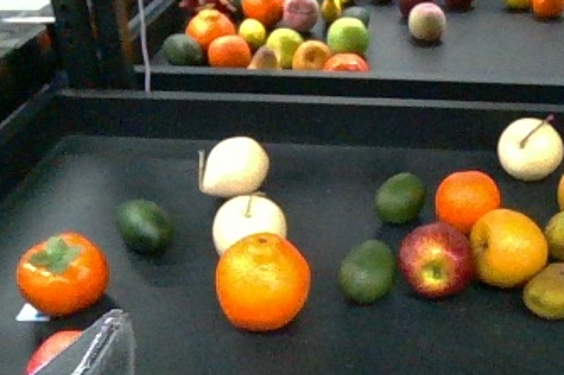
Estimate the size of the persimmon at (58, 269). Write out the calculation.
Real size ~ 8.4 cm
Edge pixels: (44, 239), (80, 312)
Size in the image = sqrt((80 - 44)**2 + (312 - 239)**2) = 81 px
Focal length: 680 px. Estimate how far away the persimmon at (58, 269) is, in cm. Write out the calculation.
Depth = focal length * real size / size in the image = 680 * 8.4 / 81 = 70.5 cm
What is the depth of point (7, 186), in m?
0.913
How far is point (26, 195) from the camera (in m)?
0.910
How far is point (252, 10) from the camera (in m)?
1.556
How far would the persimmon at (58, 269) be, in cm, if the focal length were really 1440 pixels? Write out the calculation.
Depth = focal length * real size / size in the image = 1440 * 8.4 / 81 = 149.3 cm
